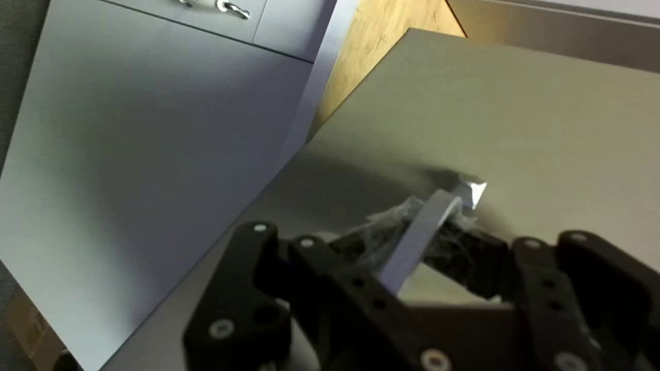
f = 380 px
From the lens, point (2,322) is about 113 centimeters away.
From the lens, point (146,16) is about 64 centimeters away.
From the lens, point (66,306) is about 73 centimeters away.
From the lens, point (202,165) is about 57 centimeters away.
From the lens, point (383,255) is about 12 centimeters away.
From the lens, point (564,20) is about 57 centimeters away.
